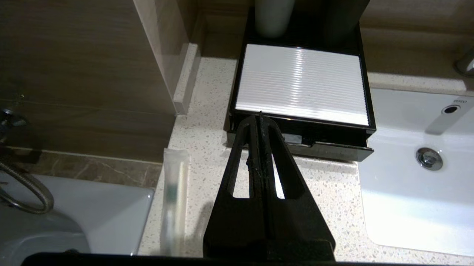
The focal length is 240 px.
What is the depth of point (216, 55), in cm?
50.7
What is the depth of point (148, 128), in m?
0.484
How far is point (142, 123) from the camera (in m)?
0.471
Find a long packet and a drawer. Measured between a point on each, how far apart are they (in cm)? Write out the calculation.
Long packet: at (174, 199), depth ≈ 34.6 cm
Drawer: at (318, 147), depth ≈ 35.2 cm
Difference across the image ≈ 22.2 cm
Depth difference = 35.2 − 34.6 = 0.6 cm
Straight-line distance = √(difference across the image² + depth difference²) = √(22.2² + 0.6²) = 22.2 cm
